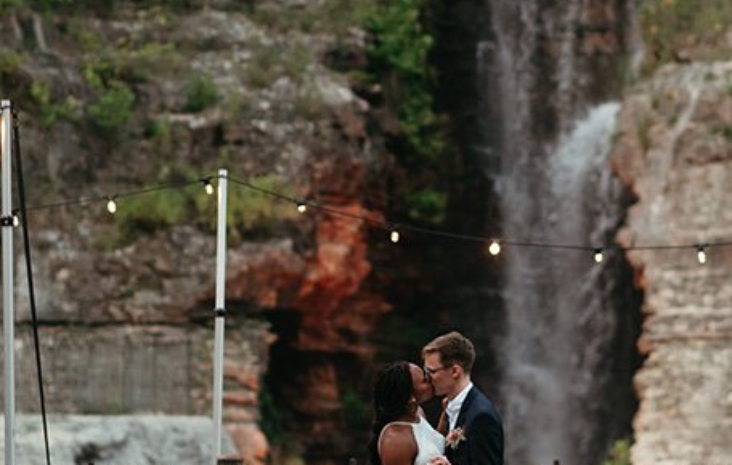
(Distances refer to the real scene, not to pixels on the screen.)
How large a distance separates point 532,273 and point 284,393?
128 inches

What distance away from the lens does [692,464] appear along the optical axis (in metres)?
25.6

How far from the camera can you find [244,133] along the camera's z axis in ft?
89.6

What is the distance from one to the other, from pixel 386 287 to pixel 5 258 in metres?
12.1

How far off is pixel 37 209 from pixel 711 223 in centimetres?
745

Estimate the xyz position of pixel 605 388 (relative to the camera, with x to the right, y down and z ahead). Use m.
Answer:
(2.78, 1.81, 27.80)

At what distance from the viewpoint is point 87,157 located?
27.3 metres

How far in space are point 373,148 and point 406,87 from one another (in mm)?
1251

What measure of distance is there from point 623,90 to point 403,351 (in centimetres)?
412

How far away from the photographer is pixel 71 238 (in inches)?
1049

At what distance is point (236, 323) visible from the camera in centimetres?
2674

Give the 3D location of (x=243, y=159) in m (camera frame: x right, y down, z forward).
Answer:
(-1.39, -0.83, 27.22)

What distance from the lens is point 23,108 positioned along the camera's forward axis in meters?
27.2

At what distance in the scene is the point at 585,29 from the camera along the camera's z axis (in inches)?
1162

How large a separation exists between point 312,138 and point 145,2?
327 cm

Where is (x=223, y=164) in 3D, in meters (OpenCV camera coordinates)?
(-1.61, -0.77, 27.22)

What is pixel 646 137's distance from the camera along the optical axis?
2719 centimetres

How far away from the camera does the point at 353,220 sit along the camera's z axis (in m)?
27.6
